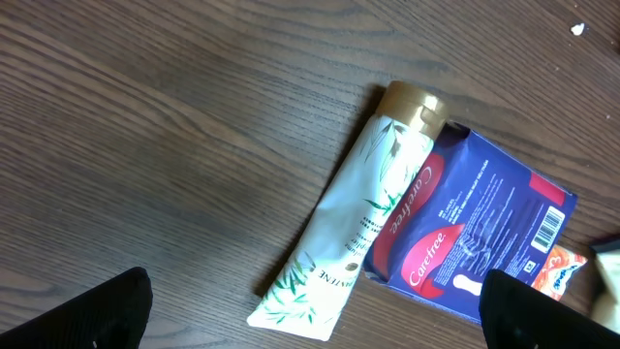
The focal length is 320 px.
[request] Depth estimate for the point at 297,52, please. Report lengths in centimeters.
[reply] That's 23.0 cm.
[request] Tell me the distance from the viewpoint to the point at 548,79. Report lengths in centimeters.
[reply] Estimated at 27.1 cm.
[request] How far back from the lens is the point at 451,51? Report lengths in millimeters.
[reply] 251 mm, roughly.
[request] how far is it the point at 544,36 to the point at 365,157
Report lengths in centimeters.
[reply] That's roughly 19.7 cm.
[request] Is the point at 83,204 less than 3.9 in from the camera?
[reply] no
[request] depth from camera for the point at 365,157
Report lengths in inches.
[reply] Close to 8.6 in.
